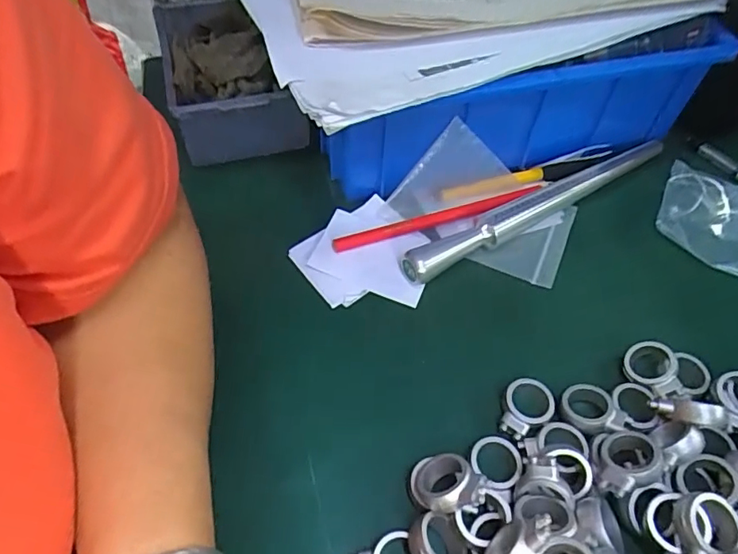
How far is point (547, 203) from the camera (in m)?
0.349
